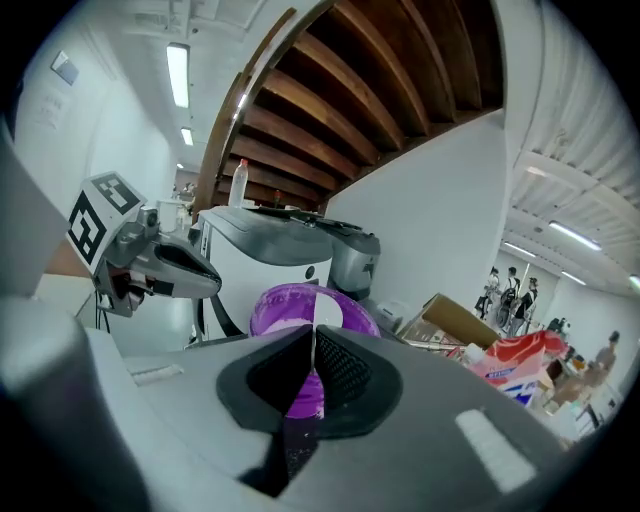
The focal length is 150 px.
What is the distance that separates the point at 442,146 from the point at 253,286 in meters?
1.618

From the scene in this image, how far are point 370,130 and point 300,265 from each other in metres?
1.206

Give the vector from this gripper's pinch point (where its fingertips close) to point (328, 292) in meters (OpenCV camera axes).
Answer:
(0.025, 0.017, 0.154)

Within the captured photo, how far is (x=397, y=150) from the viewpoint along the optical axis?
1.113m

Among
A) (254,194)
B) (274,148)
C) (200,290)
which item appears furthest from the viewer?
(254,194)

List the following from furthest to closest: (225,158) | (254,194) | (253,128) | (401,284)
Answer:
(254,194) → (401,284) → (225,158) → (253,128)

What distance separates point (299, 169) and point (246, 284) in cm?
126.2

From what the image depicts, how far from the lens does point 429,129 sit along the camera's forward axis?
0.874 metres

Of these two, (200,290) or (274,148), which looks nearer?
(200,290)

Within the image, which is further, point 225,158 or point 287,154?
point 287,154

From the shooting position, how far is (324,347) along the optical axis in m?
0.092

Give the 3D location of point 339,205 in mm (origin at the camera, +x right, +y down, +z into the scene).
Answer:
(242, -539, 1675)

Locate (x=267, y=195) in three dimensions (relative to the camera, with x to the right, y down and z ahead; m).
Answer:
(-0.578, -0.650, 1.613)

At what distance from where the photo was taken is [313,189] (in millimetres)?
1770

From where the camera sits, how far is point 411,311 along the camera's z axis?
1.034 metres

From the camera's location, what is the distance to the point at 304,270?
0.531m

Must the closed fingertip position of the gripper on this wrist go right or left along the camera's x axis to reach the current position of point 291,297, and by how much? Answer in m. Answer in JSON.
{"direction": "left", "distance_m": 0.038}

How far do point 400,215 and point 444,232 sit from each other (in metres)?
0.395

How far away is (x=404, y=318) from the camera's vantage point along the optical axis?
922 millimetres

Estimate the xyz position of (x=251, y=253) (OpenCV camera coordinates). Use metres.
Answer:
(-0.190, 0.003, 0.408)

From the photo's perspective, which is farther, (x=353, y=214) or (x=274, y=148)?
(x=353, y=214)

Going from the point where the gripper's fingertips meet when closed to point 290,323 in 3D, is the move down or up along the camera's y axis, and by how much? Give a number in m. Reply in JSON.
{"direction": "down", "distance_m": 0.074}

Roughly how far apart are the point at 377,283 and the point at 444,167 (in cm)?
118.9

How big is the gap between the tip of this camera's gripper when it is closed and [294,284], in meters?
0.144

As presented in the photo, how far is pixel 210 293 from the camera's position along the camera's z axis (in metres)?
0.152

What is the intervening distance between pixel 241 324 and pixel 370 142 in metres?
1.568

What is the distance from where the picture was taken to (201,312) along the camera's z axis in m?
0.564
